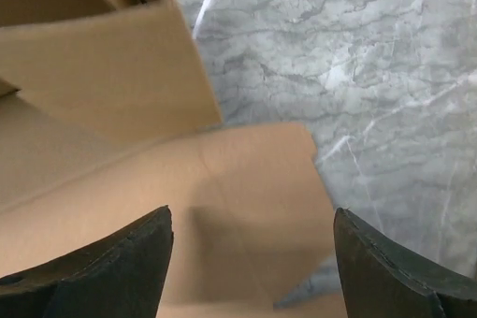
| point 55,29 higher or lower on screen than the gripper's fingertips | Higher. |
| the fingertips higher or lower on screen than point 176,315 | Higher. |
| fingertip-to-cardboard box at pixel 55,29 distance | 9.5 cm. |
